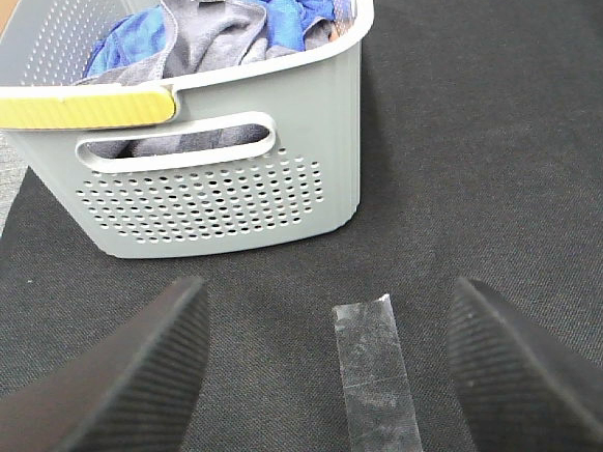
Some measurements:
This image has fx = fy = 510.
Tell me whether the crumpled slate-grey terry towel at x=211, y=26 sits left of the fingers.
Yes.
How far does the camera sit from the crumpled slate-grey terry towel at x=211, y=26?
Approx. 463 mm.
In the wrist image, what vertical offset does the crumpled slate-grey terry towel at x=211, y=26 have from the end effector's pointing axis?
Up by 38 mm.
